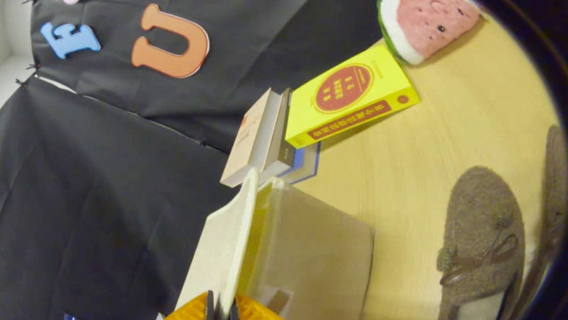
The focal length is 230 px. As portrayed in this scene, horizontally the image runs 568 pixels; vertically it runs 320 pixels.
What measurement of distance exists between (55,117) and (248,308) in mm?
1354

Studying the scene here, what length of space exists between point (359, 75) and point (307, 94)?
0.147 m

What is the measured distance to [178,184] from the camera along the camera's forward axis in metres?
0.927

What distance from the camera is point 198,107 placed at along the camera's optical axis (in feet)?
3.022

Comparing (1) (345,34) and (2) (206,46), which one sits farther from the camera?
(2) (206,46)

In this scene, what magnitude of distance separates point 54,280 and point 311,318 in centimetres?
109.6

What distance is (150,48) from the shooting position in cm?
69.1

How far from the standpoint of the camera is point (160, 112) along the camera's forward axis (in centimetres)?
94.3

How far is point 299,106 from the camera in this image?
514 mm

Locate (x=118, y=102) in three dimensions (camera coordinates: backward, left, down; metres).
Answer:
(-0.924, 0.801, -0.372)

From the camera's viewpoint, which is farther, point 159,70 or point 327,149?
point 159,70

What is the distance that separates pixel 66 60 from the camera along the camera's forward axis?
0.680m

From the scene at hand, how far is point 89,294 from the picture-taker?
21.34 inches

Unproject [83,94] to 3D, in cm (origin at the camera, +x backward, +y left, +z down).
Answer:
(-86.1, 103.6, -47.3)

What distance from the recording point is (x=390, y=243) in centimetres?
24.6

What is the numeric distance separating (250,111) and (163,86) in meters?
0.455

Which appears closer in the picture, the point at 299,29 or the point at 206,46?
the point at 299,29

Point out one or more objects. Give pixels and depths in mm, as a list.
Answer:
- yellow book (353, 103): 381 mm
